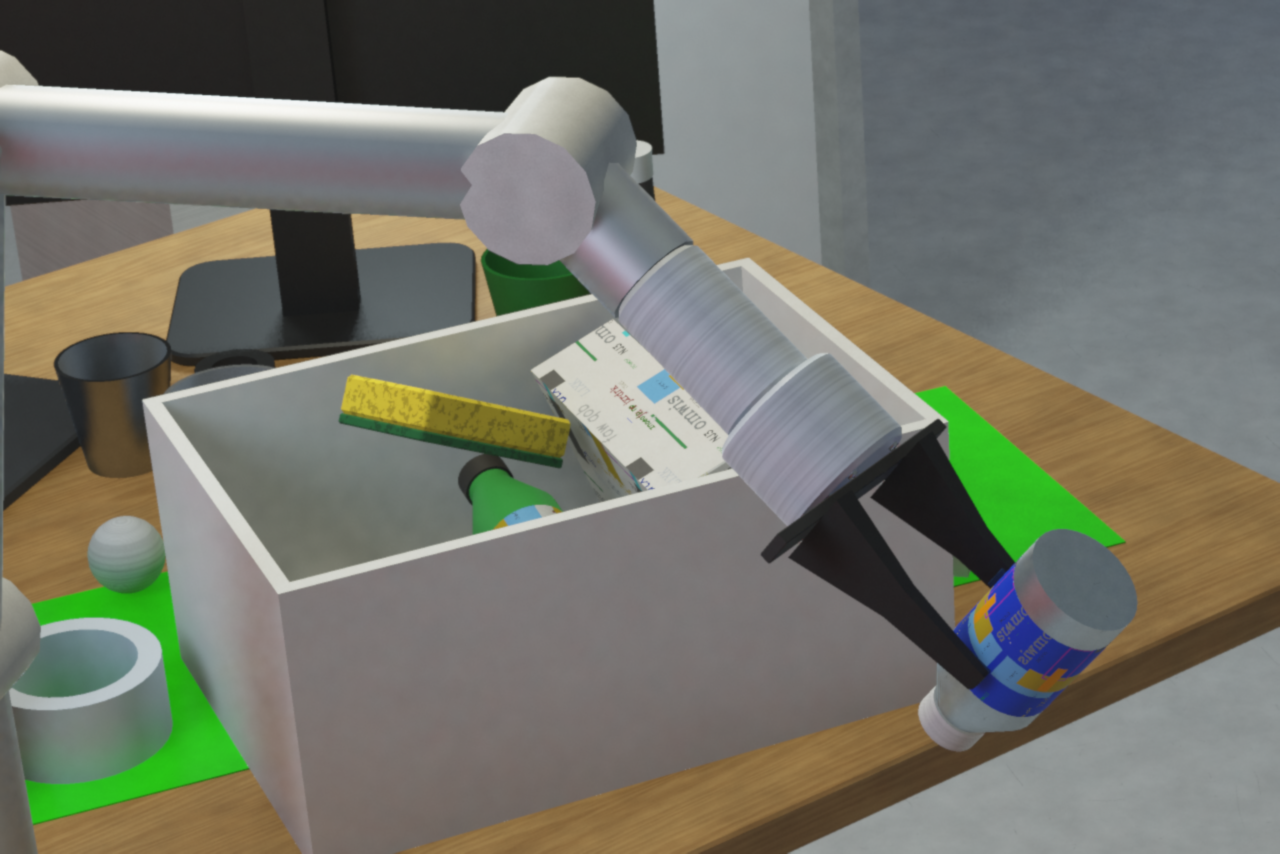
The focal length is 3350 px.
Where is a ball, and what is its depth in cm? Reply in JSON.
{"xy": [126, 554], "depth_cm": 203.0}
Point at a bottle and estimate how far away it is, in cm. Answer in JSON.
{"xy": [1032, 637], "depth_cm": 141.4}
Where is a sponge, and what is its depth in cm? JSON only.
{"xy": [454, 421], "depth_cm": 184.2}
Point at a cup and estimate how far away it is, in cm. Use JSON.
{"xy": [114, 397], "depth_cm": 216.8}
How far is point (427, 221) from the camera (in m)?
2.564
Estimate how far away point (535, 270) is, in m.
2.335
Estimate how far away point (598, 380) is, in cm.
192.6
